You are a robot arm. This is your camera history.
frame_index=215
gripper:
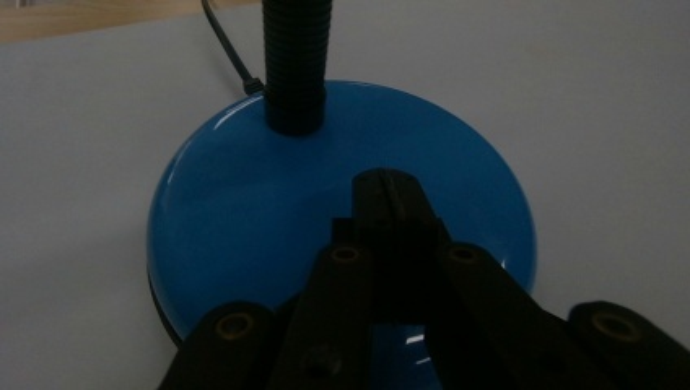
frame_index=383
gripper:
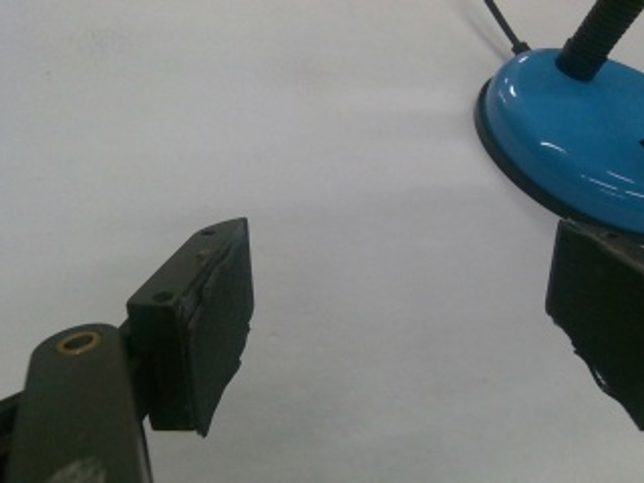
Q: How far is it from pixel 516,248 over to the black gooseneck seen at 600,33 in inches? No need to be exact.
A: 5
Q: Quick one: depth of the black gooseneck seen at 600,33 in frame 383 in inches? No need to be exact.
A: 9
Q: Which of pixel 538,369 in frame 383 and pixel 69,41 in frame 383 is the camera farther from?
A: pixel 69,41 in frame 383
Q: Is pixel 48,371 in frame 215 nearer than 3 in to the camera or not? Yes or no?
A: no
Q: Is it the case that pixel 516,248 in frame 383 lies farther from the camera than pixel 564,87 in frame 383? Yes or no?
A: no
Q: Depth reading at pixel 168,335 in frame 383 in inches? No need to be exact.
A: 3
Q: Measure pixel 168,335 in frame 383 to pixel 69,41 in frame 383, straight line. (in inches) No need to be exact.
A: 9
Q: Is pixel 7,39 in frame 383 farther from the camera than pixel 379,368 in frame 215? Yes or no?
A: yes
